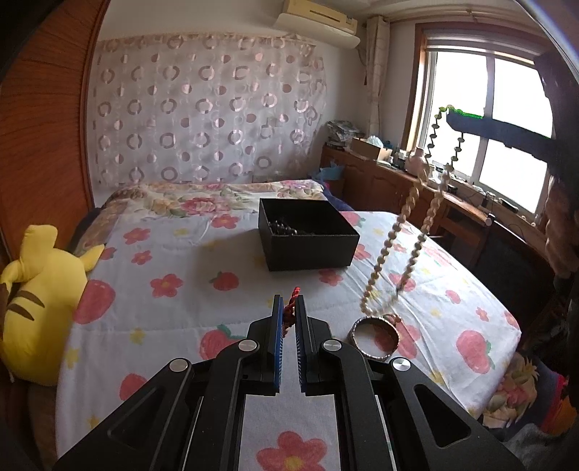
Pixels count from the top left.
Question: the depth at the point at 129,125?
A. 1.36 meters
B. 0.77 meters
Answer: A. 1.36 meters

Question: Along the viewing direction, how far away is the point at 342,92?
A. 1.95 meters
B. 1.30 meters
Answer: A. 1.95 meters

Question: From this vantage point, how far off is the point at 420,151?
A. 2.31 meters
B. 1.44 meters
Answer: B. 1.44 meters

Question: distance from camera to the point at 277,327?
A. 0.09 meters
B. 0.06 meters
Answer: A. 0.09 meters

Question: How far is the point at 466,221 from where the picture was taken?
A. 0.45 meters
B. 1.10 meters
C. 0.29 meters
D. 0.71 meters
Answer: B. 1.10 meters

Question: How much distance separates the camera from the point at 336,237?
A. 0.29 meters
B. 1.36 meters
C. 0.81 meters
D. 0.49 meters
Answer: A. 0.29 meters

Question: Compute the depth of the point at 181,104 in camera coordinates.
A. 4.84 meters
B. 1.48 meters
C. 2.68 meters
Answer: B. 1.48 meters

